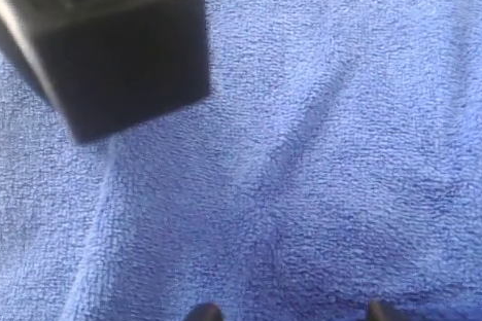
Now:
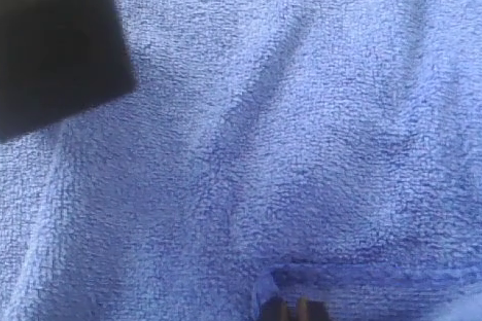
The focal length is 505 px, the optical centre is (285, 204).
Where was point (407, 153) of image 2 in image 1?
[451, 200]
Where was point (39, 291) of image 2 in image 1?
[87, 317]
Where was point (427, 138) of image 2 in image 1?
[472, 186]
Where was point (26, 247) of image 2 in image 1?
[71, 270]
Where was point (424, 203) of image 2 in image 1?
[469, 250]
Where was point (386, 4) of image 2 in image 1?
[430, 57]
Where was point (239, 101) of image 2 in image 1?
[284, 140]
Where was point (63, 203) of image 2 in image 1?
[113, 231]
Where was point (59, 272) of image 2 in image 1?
[106, 298]
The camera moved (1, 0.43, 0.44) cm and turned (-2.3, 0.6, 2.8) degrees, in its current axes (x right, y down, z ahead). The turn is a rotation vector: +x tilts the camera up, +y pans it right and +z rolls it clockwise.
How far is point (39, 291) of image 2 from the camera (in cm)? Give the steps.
In image 1: (87, 317)
Lens distortion: small
With the camera's turn undone = (87, 317) rotated by (2.3, -0.6, -2.8) degrees = (88, 306)
Disparity in x = 88 - 39 = 49 px
Pixels from centre = 88 - 285 = -197 px
Depth = (focal length * move right - pixels from centre * move ahead) / disparity = (505 * 1 - (-197) * 0.44) / 49 = (505 - (-86.68)) / 49 = 591.68 / 49 = 12.1 cm
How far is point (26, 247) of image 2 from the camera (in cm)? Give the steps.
In image 1: (71, 270)
Lens distortion: small
With the camera's turn undone = (71, 270) rotated by (2.3, -0.6, -2.8) degrees = (69, 260)
Disparity in x = 69 - 26 = 43 px
Pixels from centre = 69 - 285 = -216 px
Depth = (focal length * move right - pixels from centre * move ahead) / disparity = (505 * 1 - (-216) * 0.44) / 43 = (505 - (-95.04)) / 43 = 600.04 / 43 = 14.0 cm
